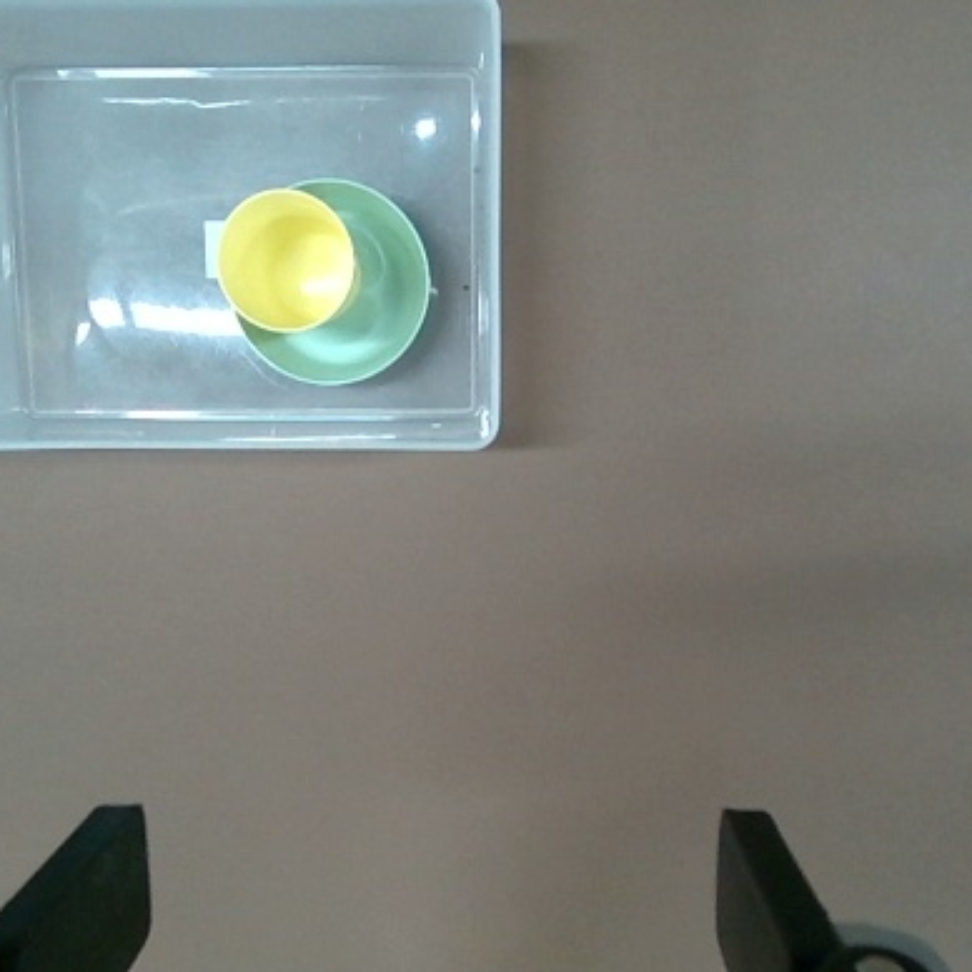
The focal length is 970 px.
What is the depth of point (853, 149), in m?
0.600
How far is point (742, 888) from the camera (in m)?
0.136
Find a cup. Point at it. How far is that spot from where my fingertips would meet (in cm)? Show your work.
Where the fingertips would meet: at (432, 868), depth ≈ 16.4 cm
Cup: at (289, 259), depth ≈ 55.5 cm
Forward = object depth - fingertip depth = 55.5 - 16.4 = 39.1 cm
Right of the fingertips ≈ -10.7 cm
Down from the fingertips ≈ -20.1 cm
Straight-line distance = sqrt(forward^2 + right^2 + down^2) = sqrt(39.1^2 + (-10.7)^2 + (-20.1)^2) = 45.2 cm
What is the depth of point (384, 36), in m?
0.550
